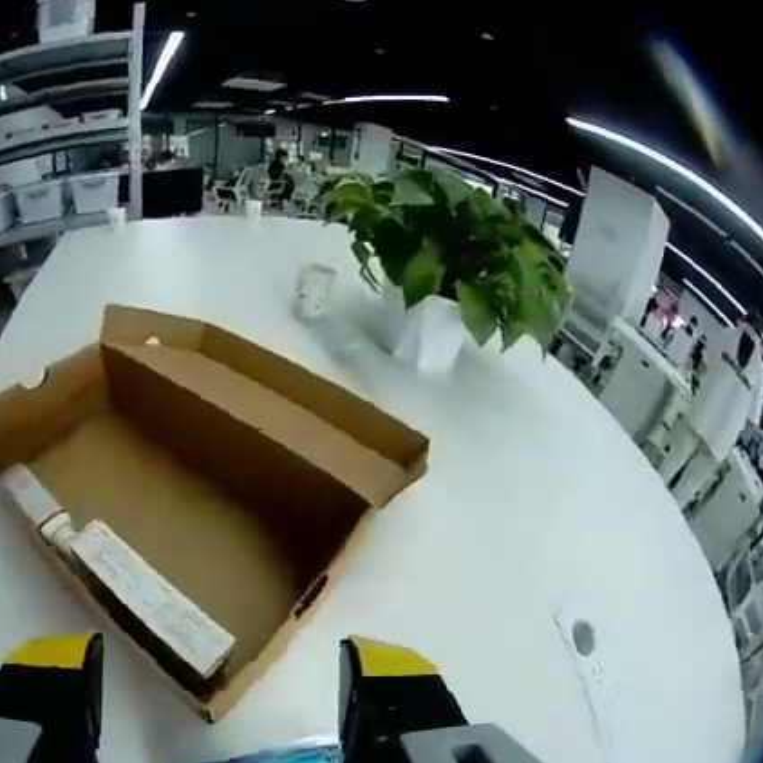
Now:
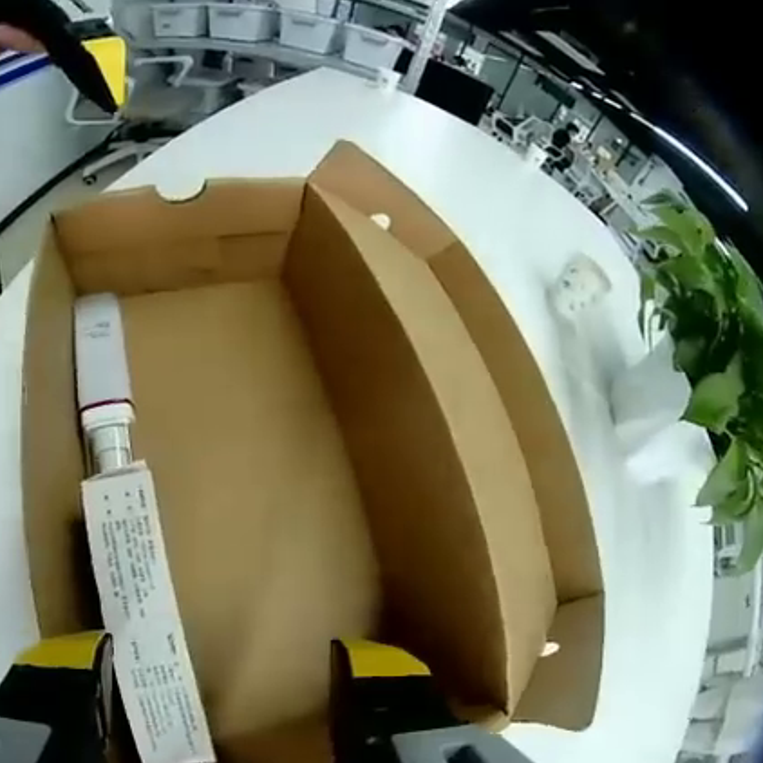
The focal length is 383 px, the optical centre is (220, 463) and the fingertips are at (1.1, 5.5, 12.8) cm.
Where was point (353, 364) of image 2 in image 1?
[181, 428]
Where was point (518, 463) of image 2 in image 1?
[319, 423]
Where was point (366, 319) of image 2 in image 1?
[174, 402]
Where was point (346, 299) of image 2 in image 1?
[156, 396]
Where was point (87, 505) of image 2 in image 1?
[79, 552]
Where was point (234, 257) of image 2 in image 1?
[80, 408]
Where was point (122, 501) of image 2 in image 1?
[97, 540]
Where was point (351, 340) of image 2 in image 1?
[172, 416]
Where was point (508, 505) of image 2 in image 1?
[331, 446]
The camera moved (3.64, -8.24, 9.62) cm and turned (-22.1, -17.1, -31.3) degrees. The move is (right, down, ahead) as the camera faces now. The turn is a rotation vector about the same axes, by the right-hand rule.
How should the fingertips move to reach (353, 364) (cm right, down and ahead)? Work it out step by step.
Match in image 1: (181, 428)
Lens distortion: small
With the camera's turn undone = (181, 428) rotated by (22.1, 17.1, 31.3) degrees = (367, 285)
Parallax in y = 285 - 364 = -79 px
Pixels from centre = 285 - 463 = -178 px
Depth = (focal length × move down - pixels from centre × move ahead) / parallax = (383 × (-8.24) - (-178) × 9.62) / (-79) = (-3155.92 - (-1712.36)) / (-79) = -1443.56 / (-79) = 18.3 cm
Right of the camera ≈ 6.8 cm
Down from the camera ≈ -5.1 cm
Offset = (right, down, depth) - fingertips = (6.8, -5.1, 18.3) - (1.1, 5.5, 12.8) = (5.7, -10.6, 5.5) cm
Would closing now pinch that exact spot? no
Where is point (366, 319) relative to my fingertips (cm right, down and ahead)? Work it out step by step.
Match in image 1: (174, 402)
Lens distortion: too large to triangulate
Estimated depth ≈ 16.7 cm
Right of the camera ≈ 7.1 cm
Down from the camera ≈ -7.0 cm
Offset = (right, down, depth) - fingertips = (7.1, -7.0, 16.7) - (1.1, 5.5, 12.8) = (6.0, -12.5, 3.9) cm
Would closing now pinch that exact spot? no
